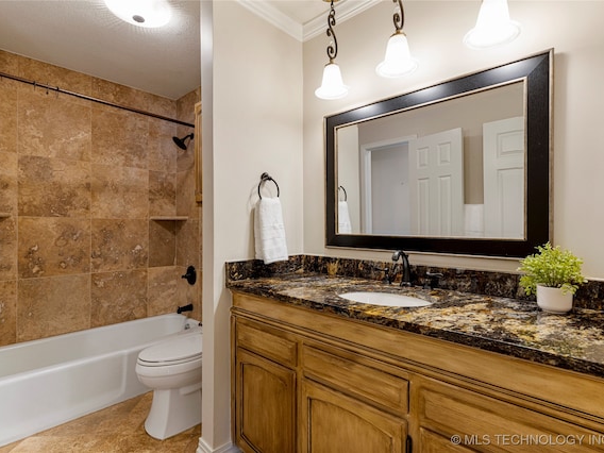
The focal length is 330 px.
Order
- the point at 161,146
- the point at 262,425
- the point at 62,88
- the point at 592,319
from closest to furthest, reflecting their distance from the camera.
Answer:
the point at 592,319, the point at 262,425, the point at 62,88, the point at 161,146

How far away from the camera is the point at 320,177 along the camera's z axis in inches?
82.3

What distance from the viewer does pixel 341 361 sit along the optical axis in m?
1.21

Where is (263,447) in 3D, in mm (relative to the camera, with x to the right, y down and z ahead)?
(-181, 1033, 1534)

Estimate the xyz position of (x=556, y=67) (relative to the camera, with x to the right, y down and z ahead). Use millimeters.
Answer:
(975, -609, 1243)

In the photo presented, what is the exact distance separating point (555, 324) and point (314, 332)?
0.80 meters

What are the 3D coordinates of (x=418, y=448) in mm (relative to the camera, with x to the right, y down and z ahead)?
(354, 675, 992)

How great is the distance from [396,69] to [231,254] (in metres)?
1.20

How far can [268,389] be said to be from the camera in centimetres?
150

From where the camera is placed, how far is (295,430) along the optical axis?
139cm

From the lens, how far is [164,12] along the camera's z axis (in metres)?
1.96

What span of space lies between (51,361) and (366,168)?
2.76 metres

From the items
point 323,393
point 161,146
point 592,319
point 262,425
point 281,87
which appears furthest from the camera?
point 161,146

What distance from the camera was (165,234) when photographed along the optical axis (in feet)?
10.5

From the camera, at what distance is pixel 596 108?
3.83ft

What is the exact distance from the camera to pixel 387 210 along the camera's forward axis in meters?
1.77

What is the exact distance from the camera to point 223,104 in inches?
68.1

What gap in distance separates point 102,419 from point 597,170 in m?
2.95

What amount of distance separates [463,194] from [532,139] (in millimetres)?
333

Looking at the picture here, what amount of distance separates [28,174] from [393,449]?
2957mm

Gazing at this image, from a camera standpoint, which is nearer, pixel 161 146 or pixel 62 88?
pixel 62 88
